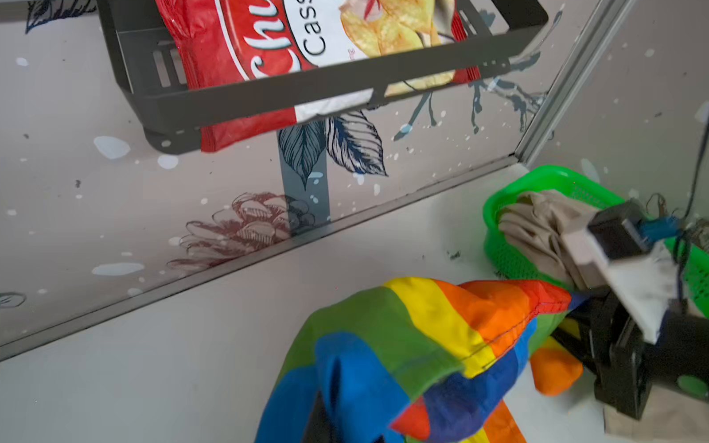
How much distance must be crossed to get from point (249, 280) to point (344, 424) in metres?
0.479

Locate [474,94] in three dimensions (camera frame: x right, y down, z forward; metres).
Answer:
(0.237, -0.238, 0.606)

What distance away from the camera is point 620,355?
238mm

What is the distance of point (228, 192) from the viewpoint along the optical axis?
0.467m

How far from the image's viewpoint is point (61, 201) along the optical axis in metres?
0.349

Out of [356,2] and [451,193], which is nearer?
[356,2]

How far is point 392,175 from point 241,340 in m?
0.416

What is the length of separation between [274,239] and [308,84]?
0.400 meters

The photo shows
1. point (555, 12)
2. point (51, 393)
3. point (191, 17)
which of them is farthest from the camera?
point (555, 12)

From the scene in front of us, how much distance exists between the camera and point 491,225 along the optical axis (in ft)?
1.679

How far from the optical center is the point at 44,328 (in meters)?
0.448

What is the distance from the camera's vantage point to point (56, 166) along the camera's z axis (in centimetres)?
32.3

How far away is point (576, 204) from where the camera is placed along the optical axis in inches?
17.61

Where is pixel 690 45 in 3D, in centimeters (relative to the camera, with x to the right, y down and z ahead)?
(55.8, -27.4, 52.2)

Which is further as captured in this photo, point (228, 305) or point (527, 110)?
point (527, 110)

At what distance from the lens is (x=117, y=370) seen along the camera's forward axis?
409mm

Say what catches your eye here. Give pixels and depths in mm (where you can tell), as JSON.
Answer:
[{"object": "plain beige shorts", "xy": [536, 230], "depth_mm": 449}, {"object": "green plastic mesh basket", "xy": [509, 252]}, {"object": "black metal rack", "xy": [330, 92], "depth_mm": 249}]

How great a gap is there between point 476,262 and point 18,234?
689 millimetres
